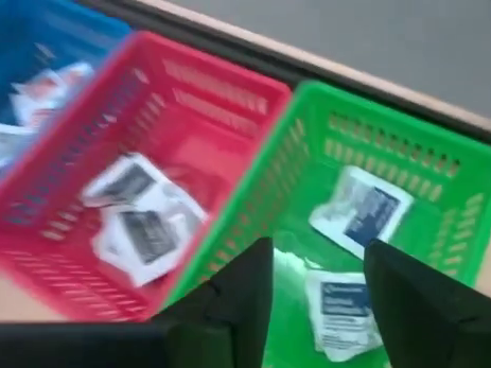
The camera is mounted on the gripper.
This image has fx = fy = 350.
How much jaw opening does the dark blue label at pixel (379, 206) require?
19 mm.
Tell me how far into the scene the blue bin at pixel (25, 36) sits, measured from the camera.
256 mm.
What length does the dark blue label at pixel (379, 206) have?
35 mm.
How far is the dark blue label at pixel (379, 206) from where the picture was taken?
213 mm.
